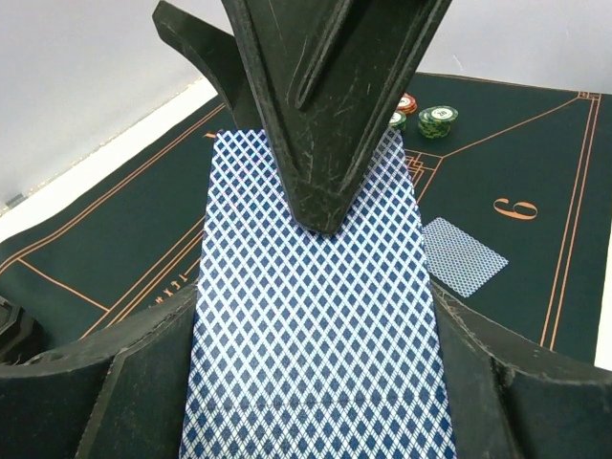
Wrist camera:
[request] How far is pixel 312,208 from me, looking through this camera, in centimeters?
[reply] 11.3
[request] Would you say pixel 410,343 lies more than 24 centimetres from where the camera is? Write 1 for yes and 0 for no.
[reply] 0
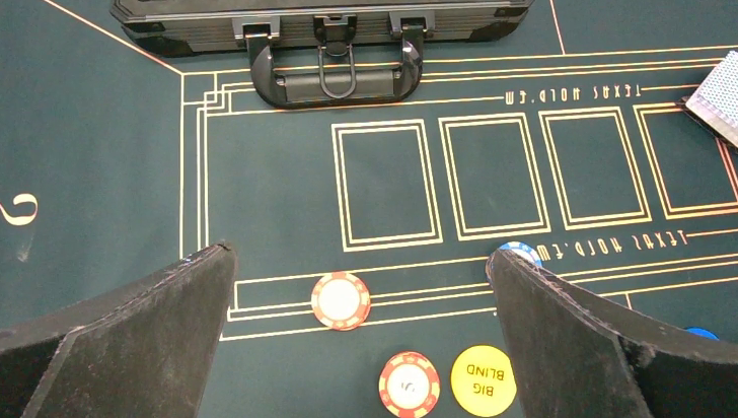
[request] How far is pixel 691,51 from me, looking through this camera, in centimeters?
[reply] 41.3
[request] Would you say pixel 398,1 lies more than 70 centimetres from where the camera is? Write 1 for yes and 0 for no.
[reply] 0
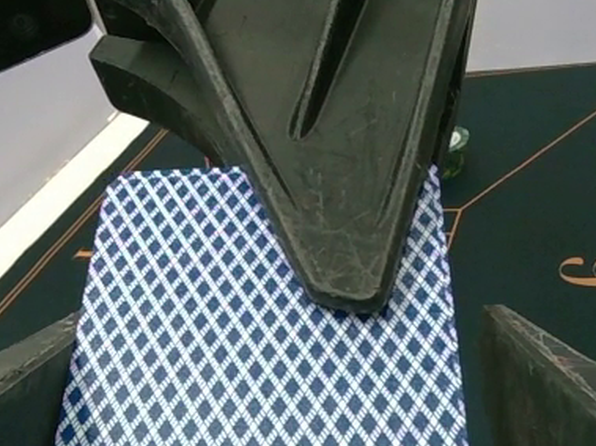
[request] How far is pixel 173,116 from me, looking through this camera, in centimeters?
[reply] 18.2
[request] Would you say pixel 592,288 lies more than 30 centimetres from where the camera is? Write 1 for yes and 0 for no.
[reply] 1
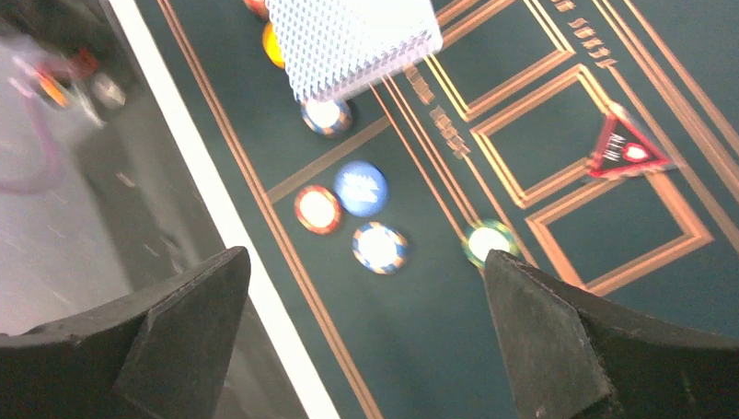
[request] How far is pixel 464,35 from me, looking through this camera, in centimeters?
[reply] 36.3
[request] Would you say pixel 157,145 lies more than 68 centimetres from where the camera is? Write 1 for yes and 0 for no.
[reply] 0
